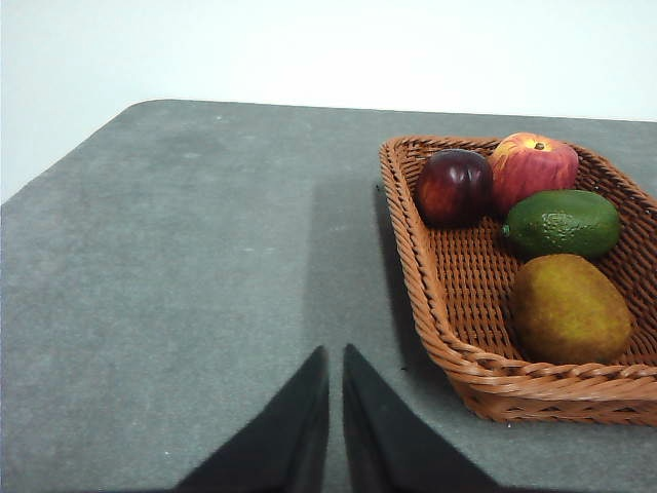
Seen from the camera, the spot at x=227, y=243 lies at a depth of 37.9 centimeters.
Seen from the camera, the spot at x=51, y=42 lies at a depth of 64.4 centimeters.
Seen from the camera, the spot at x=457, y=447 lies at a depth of 23.4 centimeters.
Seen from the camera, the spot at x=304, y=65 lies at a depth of 67.3 centimeters.
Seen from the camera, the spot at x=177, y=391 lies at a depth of 25.4 centimeters.
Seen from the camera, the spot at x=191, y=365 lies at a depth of 27.0 centimeters.
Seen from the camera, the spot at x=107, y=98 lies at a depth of 69.0 centimeters.
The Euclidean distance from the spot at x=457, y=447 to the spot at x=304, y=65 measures 57.9 centimeters.
